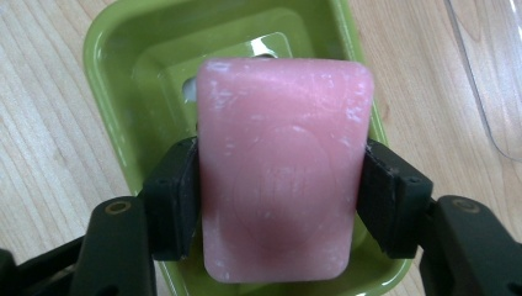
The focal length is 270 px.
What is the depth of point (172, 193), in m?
0.06
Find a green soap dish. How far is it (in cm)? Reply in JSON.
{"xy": [153, 37], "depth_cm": 9.8}
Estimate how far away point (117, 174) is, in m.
0.12
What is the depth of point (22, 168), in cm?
11.8
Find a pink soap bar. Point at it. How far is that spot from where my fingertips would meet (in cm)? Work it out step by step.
Where the fingertips would meet: pixel (281, 168), depth ≈ 11.2 cm
Pink soap bar: pixel (283, 107), depth ≈ 6.4 cm
Forward = object depth − fingertip depth = 6.4 − 11.2 = -4.8 cm
Right of the fingertips ≈ -0.3 cm
Down from the fingertips ≈ -1.8 cm
Total distance = √(forward² + right² + down²) = √((-4.8)² + (-0.3)² + (-1.8)²) = 5.1 cm
